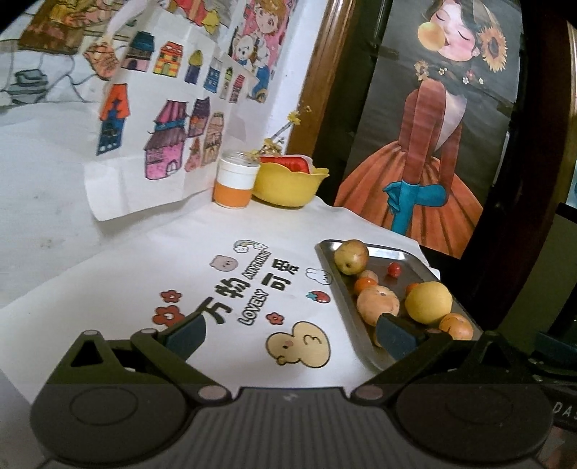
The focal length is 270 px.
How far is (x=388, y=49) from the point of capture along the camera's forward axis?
2.369 ft

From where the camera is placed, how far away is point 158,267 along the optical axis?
0.28 m

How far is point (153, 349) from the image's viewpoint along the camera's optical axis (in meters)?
0.08

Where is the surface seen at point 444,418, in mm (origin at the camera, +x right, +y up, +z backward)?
(34, -38, -44)

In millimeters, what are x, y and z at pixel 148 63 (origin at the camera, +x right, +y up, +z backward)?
(-164, 215, -219)

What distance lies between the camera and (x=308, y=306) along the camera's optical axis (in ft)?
0.99

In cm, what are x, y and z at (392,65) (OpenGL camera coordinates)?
(36.7, 66.6, -74.6)

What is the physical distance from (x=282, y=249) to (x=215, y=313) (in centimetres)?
19.5

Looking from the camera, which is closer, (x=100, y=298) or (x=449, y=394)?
(x=449, y=394)

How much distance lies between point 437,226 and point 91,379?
1.10 m

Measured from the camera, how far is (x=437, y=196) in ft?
2.95

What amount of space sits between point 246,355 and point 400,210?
35.48 inches

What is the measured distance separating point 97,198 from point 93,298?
4.27 inches

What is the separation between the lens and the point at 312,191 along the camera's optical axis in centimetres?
61.9

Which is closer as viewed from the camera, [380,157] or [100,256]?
[100,256]

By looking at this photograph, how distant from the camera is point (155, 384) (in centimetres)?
5.7

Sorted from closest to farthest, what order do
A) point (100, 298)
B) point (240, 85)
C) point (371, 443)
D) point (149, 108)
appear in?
point (371, 443)
point (100, 298)
point (149, 108)
point (240, 85)

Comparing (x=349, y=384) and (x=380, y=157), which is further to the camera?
(x=380, y=157)

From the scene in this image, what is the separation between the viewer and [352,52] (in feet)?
2.47

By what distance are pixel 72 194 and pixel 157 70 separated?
17.4cm

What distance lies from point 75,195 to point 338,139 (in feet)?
2.83

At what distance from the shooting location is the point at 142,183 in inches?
11.89

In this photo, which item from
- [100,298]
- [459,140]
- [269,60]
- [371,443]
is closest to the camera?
[371,443]
